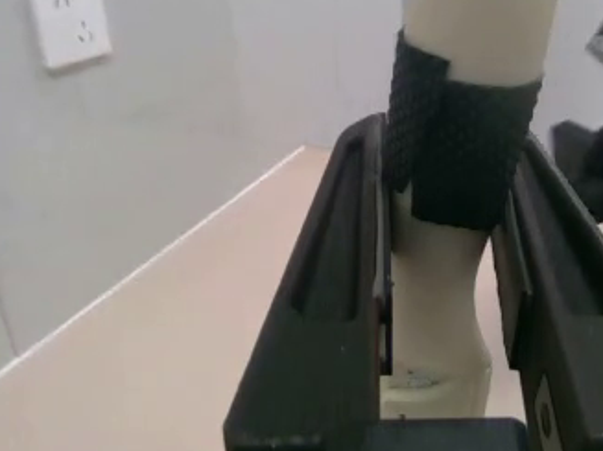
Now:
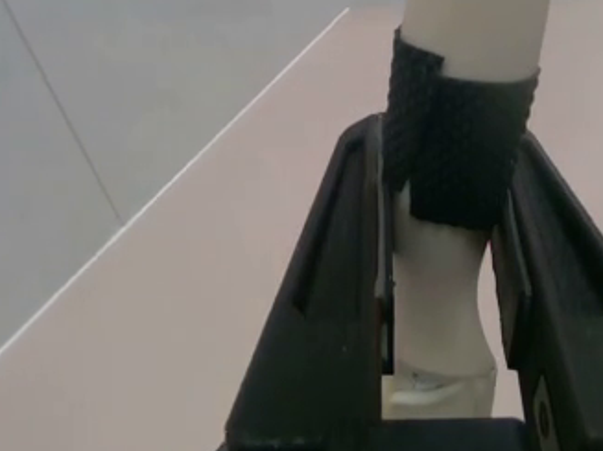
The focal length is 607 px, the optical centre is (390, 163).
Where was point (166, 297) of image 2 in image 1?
[41, 450]
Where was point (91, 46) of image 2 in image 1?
[27, 173]
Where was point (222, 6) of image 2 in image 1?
[174, 139]
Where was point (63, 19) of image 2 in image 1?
[4, 145]
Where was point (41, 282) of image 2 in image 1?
out of view
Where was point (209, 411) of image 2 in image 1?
out of view
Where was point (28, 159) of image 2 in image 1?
out of view
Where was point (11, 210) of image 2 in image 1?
out of view
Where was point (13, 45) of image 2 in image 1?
out of view
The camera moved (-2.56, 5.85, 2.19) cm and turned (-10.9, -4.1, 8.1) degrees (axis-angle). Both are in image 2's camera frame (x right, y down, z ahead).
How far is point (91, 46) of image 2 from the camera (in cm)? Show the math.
Same point in image 1: (27, 173)
Lens distortion: small
With the camera's turn undone = (27, 173) rotated by (10.9, 4.1, -8.1) degrees = (78, 106)
Shift in y = 106 - 46 = 60 px
Pixels from centre = 106 - 163 = -57 px
Depth = (focal length * move down - pixels from centre * move ahead) / shift = (607 * 5.85 - (-57) * 2.19) / 60 = (3550.95 - (-124.83)) / 60 = 3675.78 / 60 = 61.3 cm
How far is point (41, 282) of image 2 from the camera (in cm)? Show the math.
Same point in image 1: out of view, so can't triangulate
Estimated depth: about 54.9 cm
